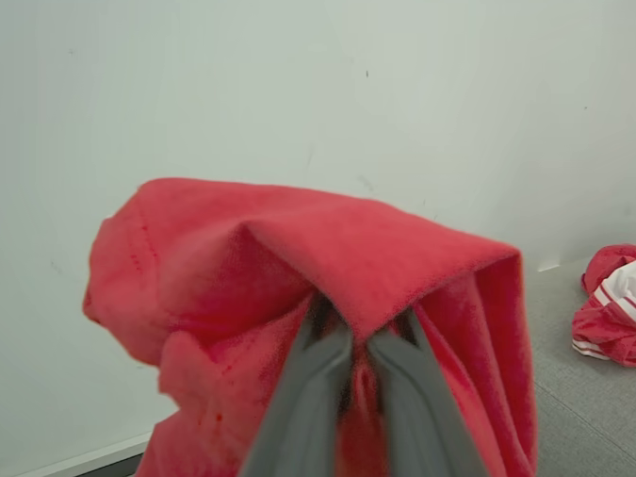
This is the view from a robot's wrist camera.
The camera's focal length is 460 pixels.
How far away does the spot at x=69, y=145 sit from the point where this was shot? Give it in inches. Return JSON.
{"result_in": 20.0}
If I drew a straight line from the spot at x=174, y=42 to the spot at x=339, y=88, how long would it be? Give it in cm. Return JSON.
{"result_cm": 22.2}
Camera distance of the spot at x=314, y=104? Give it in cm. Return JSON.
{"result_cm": 62.6}
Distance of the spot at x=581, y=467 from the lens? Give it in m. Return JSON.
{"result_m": 0.434}
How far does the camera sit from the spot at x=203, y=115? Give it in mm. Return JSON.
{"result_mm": 562}
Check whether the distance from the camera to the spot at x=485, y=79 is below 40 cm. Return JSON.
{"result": false}
